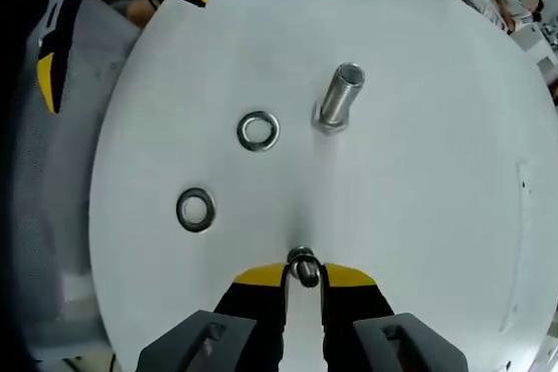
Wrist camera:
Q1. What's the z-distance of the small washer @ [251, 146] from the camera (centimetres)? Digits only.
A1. 16.8

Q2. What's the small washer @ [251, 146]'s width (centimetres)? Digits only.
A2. 3.4

